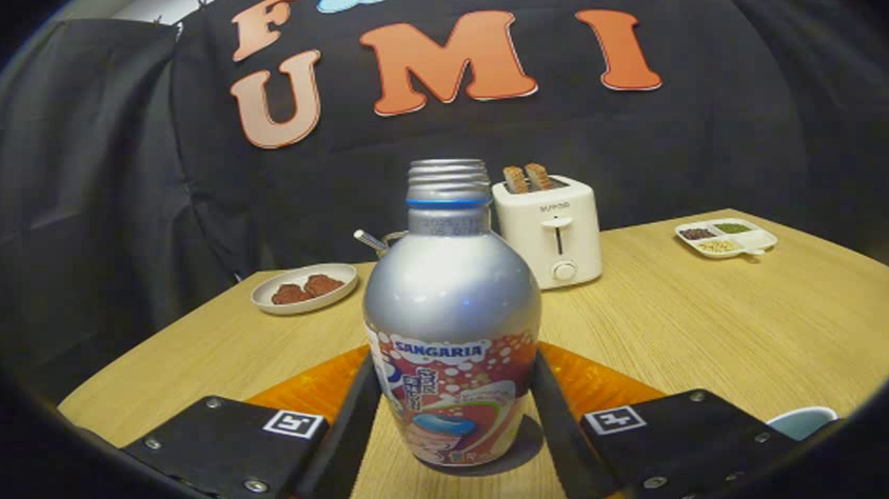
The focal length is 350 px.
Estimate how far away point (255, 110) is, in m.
0.68
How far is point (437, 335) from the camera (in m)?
0.10
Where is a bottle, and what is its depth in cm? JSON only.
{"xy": [451, 291], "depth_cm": 9.8}
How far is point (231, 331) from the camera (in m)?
0.43
